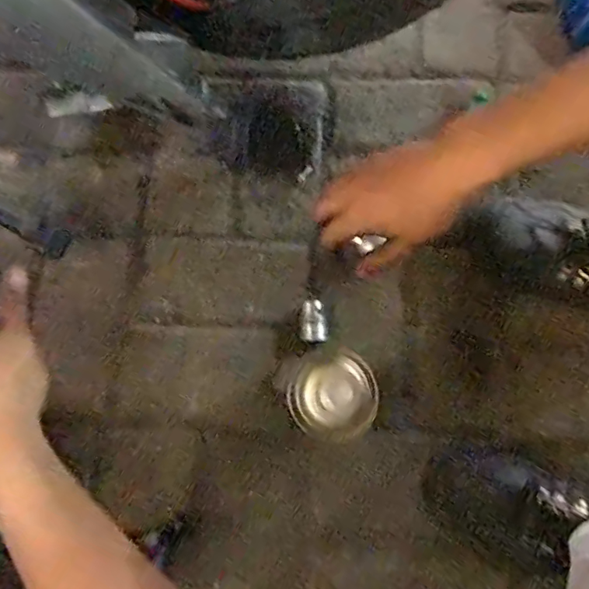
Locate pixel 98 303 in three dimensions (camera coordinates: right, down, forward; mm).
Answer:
(-224, 10, 547)

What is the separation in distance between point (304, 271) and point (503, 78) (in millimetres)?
364

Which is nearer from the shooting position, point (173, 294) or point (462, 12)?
point (173, 294)

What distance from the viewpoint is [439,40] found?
24.64 inches

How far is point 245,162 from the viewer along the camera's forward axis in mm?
578

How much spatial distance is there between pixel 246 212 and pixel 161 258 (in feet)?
0.376

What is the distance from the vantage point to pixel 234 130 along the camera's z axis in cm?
58.3

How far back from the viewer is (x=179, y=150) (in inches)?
22.68

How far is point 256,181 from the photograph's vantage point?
1.893 feet

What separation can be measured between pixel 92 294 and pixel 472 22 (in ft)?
1.952

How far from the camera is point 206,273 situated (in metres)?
0.564

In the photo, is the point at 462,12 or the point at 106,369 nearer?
the point at 106,369

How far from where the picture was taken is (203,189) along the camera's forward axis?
22.66 inches

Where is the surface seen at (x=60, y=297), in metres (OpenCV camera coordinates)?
(-0.265, 0.003, 0.540)

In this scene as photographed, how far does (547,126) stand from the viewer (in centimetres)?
31.1

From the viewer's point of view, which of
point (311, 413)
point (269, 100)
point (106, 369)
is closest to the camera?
point (311, 413)

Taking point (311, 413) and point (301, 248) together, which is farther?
point (301, 248)

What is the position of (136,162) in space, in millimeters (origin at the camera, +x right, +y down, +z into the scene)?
(-194, -162, 578)

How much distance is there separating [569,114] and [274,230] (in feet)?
1.092

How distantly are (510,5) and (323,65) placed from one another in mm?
263

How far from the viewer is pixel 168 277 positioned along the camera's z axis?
22.18 inches

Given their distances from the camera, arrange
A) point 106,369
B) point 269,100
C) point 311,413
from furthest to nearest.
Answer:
point 269,100 → point 106,369 → point 311,413

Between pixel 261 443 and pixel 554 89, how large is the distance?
0.424 meters
